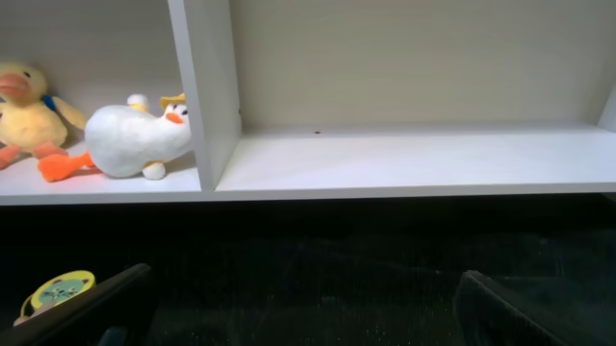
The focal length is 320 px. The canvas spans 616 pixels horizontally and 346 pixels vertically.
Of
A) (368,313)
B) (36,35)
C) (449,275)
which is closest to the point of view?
(368,313)

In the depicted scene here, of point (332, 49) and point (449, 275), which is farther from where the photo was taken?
point (332, 49)

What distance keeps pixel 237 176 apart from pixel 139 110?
119 mm

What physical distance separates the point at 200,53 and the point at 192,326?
250mm

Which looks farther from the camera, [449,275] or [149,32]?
[149,32]

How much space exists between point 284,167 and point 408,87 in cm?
23.0

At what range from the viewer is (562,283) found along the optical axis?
1.040 ft

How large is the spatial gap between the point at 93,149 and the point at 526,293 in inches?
17.76

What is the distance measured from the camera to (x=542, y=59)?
440 millimetres

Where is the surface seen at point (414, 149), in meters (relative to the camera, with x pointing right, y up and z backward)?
(0.136, 0.034, -0.398)

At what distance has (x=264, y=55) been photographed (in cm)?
43.1

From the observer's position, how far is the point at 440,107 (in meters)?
0.468

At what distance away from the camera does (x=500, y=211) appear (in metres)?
0.429

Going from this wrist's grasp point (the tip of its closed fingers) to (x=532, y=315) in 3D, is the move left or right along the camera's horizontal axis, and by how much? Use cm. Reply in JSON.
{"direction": "right", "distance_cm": 4.9}

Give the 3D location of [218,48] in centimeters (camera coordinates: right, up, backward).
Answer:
(-9.6, 14.0, -34.5)

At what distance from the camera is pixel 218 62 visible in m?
0.348

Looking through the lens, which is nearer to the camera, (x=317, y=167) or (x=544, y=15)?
(x=317, y=167)

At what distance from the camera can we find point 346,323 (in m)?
0.284

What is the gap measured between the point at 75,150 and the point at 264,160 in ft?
0.790

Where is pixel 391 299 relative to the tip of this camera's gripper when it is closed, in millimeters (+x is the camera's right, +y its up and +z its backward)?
(82, -90, -207)

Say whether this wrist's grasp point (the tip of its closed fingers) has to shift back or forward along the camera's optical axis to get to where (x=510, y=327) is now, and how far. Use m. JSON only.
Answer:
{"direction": "back", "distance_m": 0.028}

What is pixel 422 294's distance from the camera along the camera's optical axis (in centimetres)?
31.0

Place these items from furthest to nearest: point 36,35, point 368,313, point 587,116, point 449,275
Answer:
point 587,116 → point 36,35 → point 449,275 → point 368,313

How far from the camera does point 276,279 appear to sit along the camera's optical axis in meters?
0.334

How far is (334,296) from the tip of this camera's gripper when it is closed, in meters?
0.232

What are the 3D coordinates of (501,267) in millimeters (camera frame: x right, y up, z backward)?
(211, -99, -338)

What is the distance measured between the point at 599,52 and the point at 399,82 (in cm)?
27.7
